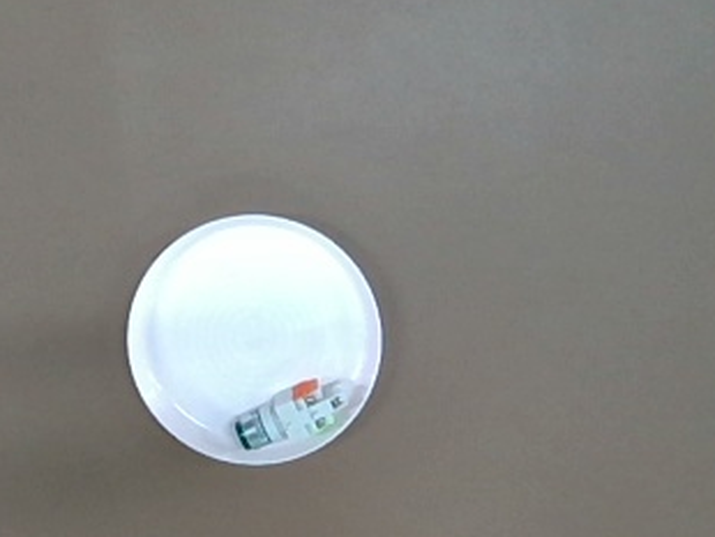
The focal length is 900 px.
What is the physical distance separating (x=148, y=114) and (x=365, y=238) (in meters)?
0.181

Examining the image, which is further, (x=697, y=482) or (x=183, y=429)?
(x=697, y=482)

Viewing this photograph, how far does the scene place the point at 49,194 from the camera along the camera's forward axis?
64.0cm

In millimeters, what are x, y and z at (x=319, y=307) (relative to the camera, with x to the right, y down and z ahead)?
(-29, 29, 658)

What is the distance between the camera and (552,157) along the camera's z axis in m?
0.659

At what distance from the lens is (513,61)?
0.649m

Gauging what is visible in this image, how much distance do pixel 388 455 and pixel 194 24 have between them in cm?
34.7

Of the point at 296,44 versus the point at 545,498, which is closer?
the point at 296,44

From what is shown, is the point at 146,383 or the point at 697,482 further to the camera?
the point at 697,482

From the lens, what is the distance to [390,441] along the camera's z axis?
675mm

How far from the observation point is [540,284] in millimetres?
669

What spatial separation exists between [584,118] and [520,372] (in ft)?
0.621

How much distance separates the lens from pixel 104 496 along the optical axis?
2.186 ft

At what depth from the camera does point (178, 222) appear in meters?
0.649

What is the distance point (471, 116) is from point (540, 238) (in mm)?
102

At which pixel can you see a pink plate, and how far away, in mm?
[222,316], 655 mm

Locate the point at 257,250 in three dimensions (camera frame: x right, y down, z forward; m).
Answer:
(-0.074, -0.013, 0.651)

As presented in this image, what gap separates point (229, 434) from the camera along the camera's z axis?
0.654 m
